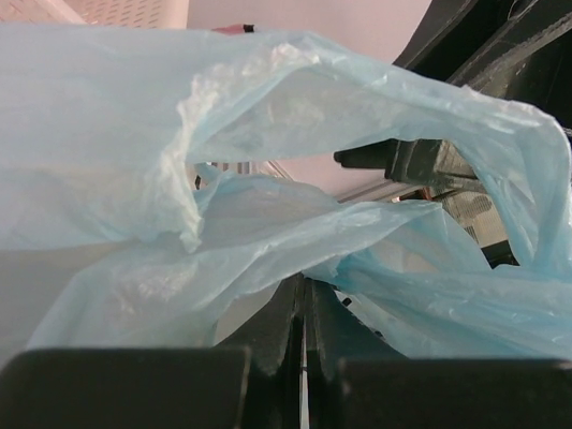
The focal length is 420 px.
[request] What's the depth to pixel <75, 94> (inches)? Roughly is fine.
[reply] 4in
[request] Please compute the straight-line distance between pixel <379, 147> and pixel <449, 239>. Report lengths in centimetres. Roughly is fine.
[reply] 4cm
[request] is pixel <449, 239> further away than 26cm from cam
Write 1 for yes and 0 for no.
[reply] 0
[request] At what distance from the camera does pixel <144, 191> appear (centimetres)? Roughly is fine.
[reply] 10cm
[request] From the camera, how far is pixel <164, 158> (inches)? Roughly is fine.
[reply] 4in
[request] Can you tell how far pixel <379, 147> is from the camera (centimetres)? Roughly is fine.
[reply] 12cm
